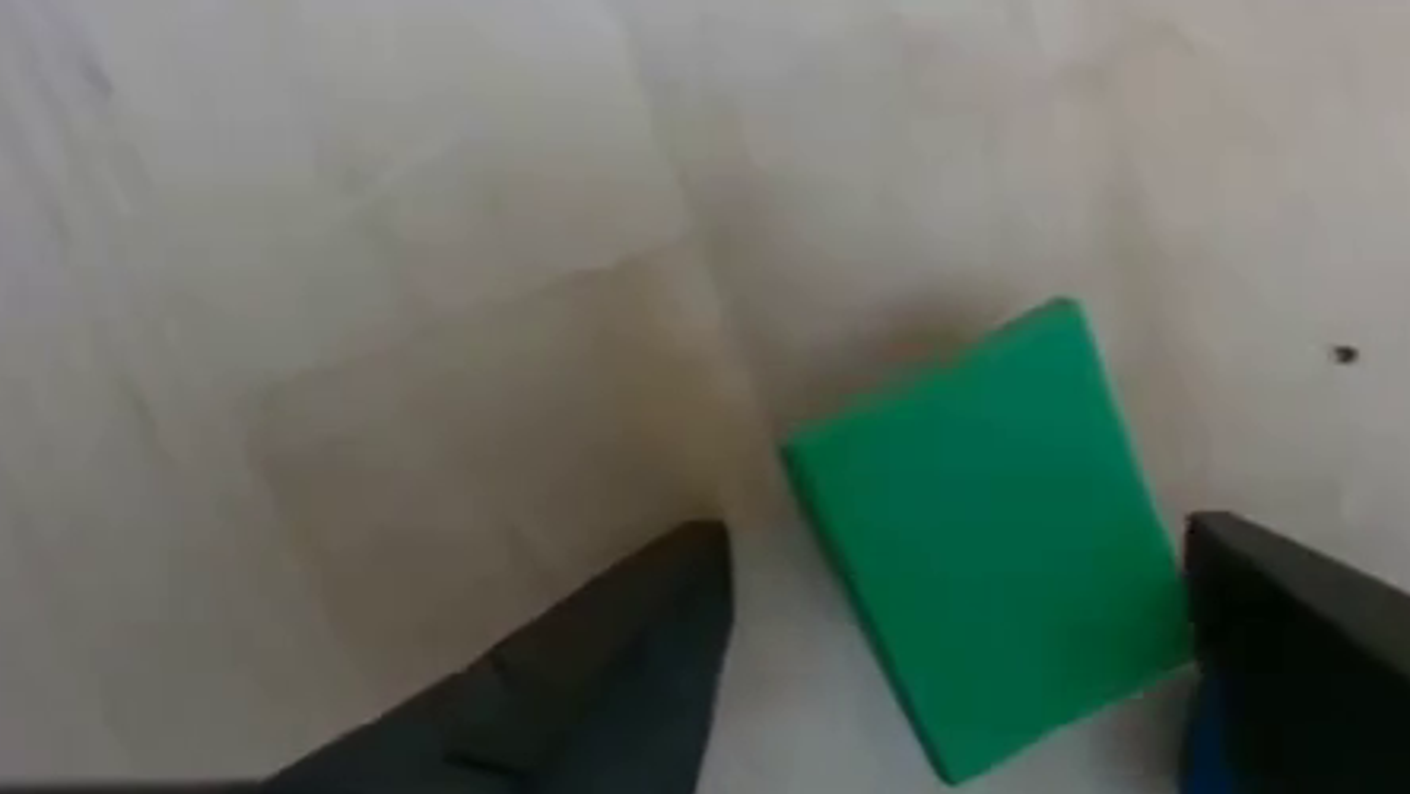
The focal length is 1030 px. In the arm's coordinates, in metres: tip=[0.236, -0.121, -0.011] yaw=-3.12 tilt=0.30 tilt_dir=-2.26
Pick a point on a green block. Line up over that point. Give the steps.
Green block: at (970, 477)
Going straight down, the gripper lands at: (941, 564)
Offset right in the image ≈ -0.003 m
Offset up in the image ≈ 0.013 m
Image right, in the arm's axes = (cos(yaw), sin(yaw)) = (cos(-3.12), sin(-3.12)) = (-1.000, -0.022)
Image up, in the arm's axes = (-sin(yaw), cos(yaw)) = (0.022, -1.000)
Move = offset right × image right + offset up × image up = -0.003 × (-1.000, -0.022) + 0.013 × (0.022, -1.000) = (0.003, -0.013) m
New position = tip + move = (0.236, -0.121) + (0.003, -0.013) = (0.239, -0.134) m
Length of the move = √(0.003² + (-0.013)²) = 0.013 m
Lined up already (within 0.02 m)? 0.013 < 0.02, so yes
